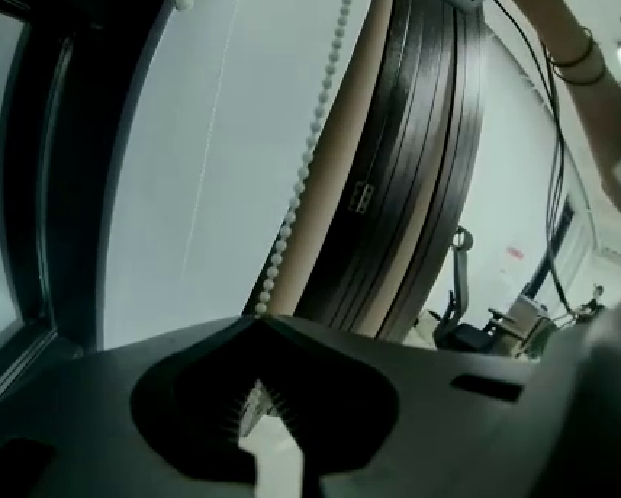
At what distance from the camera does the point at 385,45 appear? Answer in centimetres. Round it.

Approximately 28 cm.

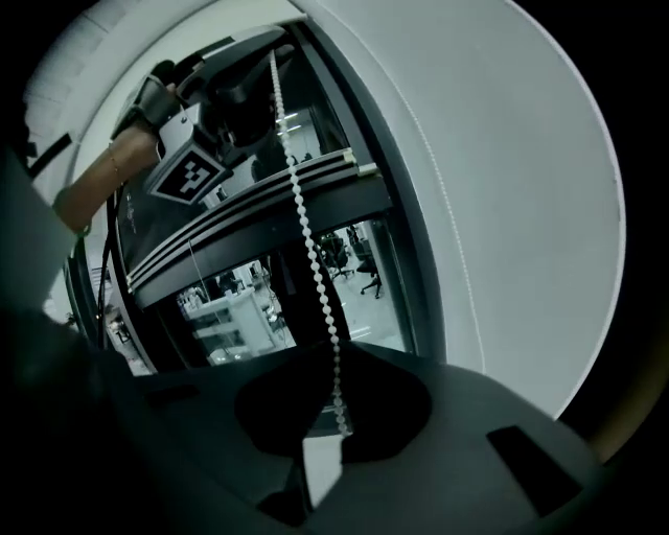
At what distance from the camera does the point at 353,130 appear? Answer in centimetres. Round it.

Approximately 24 cm.

